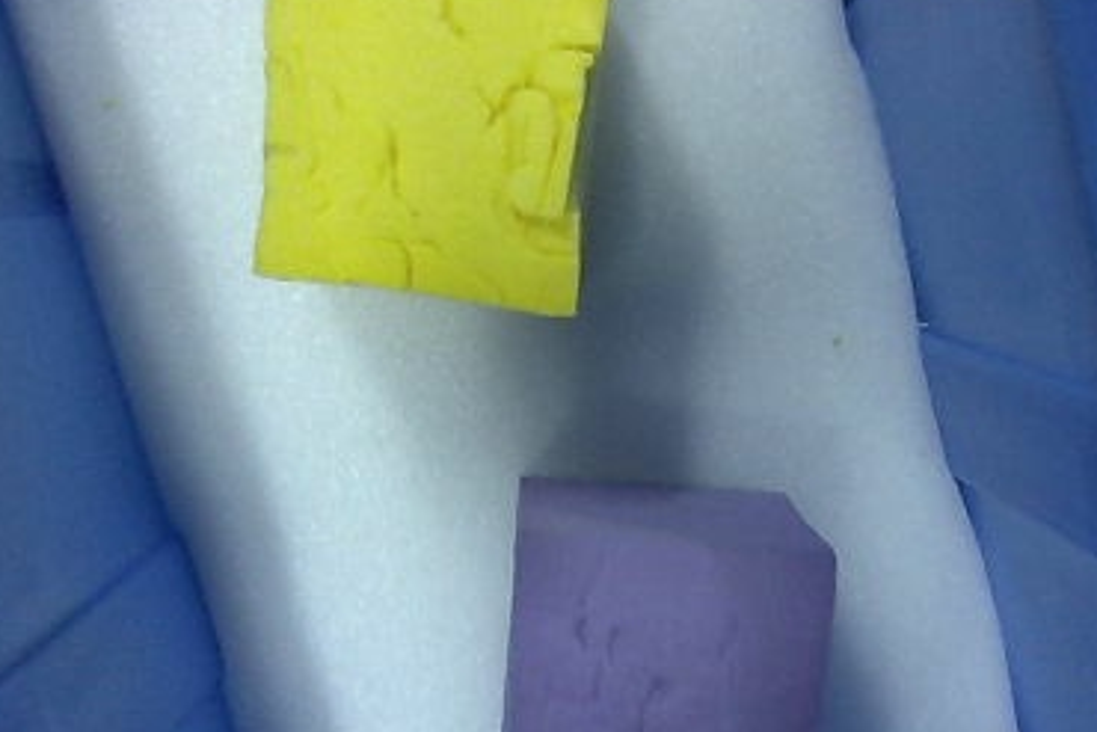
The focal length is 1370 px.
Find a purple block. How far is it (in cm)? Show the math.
Position in the image: (656, 674)
Edges: (509, 668), (822, 687)
Span in the image = √((822 − 509)² + (687 − 668)²) = 314 px
Physical span ≈ 5.5 cm
Distance = focal length × physical span / span in the image = 1370 × 5.5 / 314 = 24.0 cm
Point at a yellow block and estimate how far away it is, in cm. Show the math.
Position in the image: (422, 111)
Edges: (267, 95), (582, 129)
Span in the image = √((582 − 267)² + (129 − 95)²) = 317 px
Physical span ≈ 5.3 cm
Distance = focal length × physical span / span in the image = 1370 × 5.3 / 317 = 22.9 cm
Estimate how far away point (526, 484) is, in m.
0.291
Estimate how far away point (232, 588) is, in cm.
30.3
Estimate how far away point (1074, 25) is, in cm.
19.0
